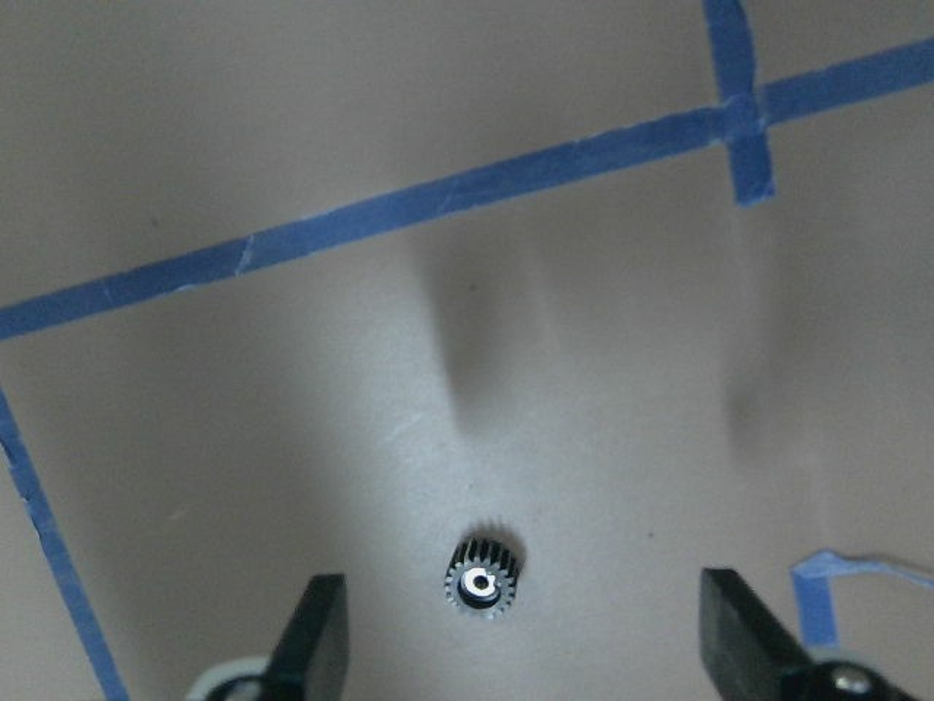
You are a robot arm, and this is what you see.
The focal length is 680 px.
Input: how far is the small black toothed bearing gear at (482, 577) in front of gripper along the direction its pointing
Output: The remaining forward travel before the fingers are even with the small black toothed bearing gear at (482, 577) is 4.4 cm.
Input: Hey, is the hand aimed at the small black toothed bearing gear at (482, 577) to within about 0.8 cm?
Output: No
